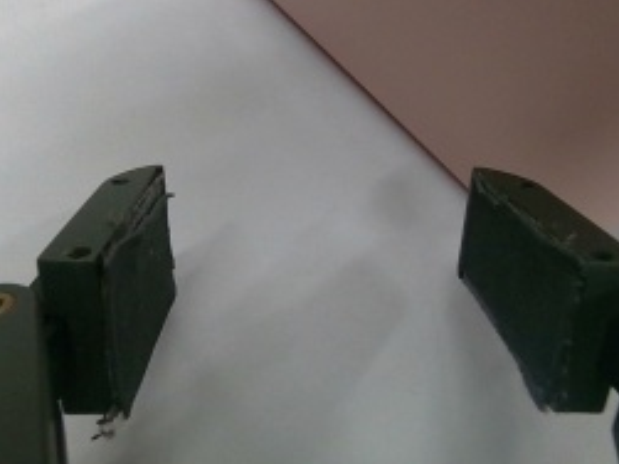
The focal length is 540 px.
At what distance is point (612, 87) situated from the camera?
0.089 metres

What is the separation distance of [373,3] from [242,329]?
0.079 m

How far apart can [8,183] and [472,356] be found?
0.114 m

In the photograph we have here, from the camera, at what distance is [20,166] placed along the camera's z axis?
125 mm

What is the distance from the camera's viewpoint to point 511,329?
0.092m

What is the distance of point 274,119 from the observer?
0.464 feet

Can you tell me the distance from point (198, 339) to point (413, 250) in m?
0.054

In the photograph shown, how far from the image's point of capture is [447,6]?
10.6 centimetres

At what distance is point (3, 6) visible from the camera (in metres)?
0.147

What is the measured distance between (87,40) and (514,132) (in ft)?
0.377

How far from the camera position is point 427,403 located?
114mm

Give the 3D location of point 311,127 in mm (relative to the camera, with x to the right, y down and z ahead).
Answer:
(1, -28, 142)

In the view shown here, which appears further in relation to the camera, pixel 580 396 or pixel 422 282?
pixel 422 282

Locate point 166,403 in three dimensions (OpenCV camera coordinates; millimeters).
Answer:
(-29, 34, 107)

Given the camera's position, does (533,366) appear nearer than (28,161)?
Yes

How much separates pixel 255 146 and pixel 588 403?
91 millimetres

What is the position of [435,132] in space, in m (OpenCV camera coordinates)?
(0.031, -0.025, 0.133)

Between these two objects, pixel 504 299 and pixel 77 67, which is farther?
pixel 77 67

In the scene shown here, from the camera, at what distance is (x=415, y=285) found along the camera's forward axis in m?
0.126

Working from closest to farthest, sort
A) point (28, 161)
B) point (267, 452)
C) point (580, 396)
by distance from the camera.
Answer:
point (580, 396) → point (267, 452) → point (28, 161)

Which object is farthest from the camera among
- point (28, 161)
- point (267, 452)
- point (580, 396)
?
point (28, 161)

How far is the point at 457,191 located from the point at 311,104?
1.76 inches

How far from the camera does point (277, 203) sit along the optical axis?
130 millimetres
